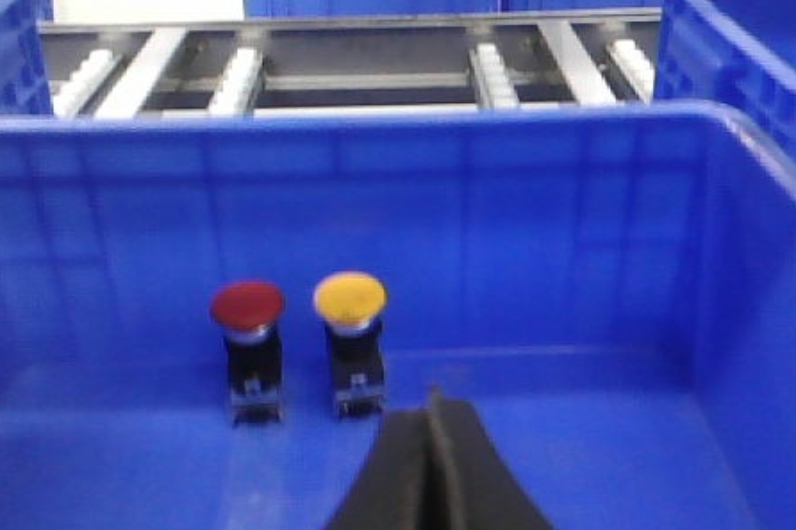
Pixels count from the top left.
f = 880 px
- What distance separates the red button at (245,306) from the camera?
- It's 18.4 in away.
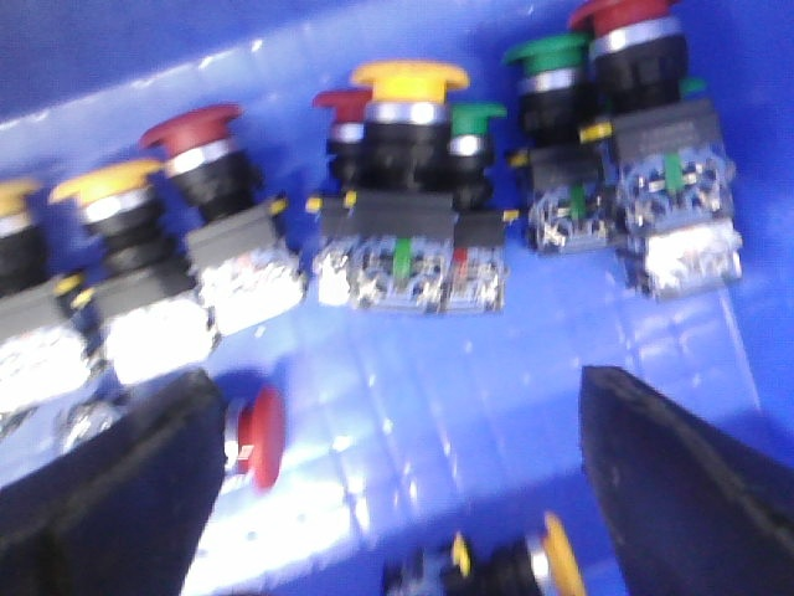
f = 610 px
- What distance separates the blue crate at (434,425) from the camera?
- It's 10.4 in away.
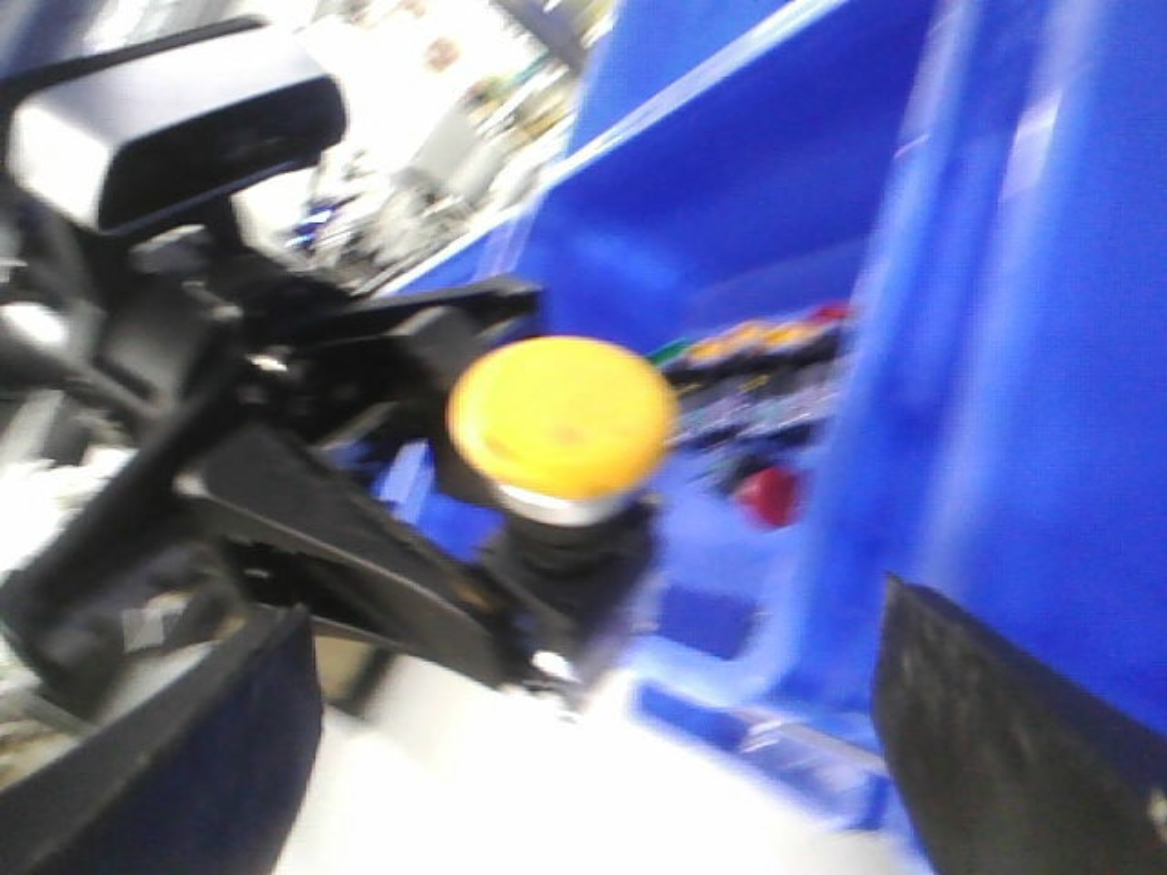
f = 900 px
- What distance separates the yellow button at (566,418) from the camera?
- It's 6.3 in away.
